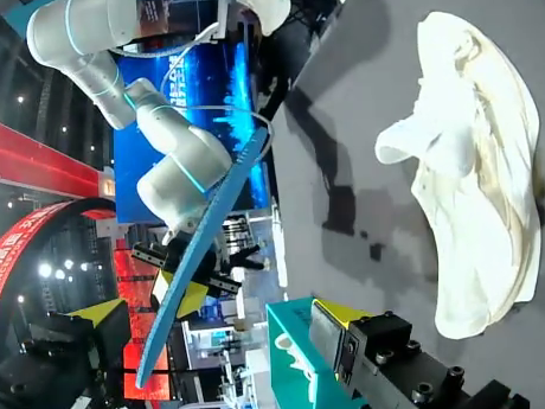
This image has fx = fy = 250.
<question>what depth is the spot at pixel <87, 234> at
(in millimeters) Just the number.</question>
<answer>4903</answer>
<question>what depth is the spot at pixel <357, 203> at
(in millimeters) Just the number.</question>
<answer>459</answer>
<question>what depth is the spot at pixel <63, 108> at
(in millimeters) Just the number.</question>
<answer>4079</answer>
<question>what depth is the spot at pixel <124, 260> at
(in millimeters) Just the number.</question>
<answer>5542</answer>
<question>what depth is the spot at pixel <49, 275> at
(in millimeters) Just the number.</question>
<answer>3389</answer>
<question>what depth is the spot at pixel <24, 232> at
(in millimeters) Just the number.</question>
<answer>2736</answer>
